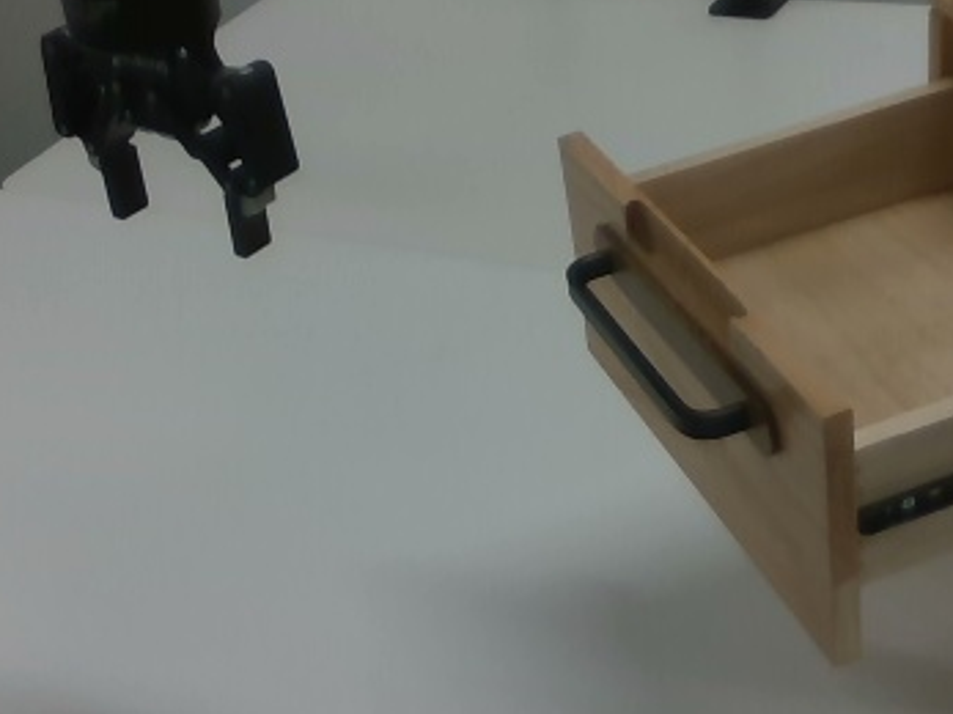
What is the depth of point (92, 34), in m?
0.796
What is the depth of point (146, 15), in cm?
78.7
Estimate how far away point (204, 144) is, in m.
0.825
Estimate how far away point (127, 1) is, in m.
0.783
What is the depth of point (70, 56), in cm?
86.5
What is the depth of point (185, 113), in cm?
82.6
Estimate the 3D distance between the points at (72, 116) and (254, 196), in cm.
12.0
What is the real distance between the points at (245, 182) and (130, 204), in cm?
10.8
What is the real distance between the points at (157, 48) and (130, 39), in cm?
1.3
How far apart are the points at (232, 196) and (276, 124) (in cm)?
4.6
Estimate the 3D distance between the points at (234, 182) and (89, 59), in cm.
10.4
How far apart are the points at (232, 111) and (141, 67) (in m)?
0.062
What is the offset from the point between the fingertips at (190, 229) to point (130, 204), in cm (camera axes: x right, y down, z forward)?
-3.7, -1.5, 1.9
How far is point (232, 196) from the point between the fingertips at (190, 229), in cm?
6.1
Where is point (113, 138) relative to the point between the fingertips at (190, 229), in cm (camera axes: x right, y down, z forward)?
-4.1, -4.8, -0.1
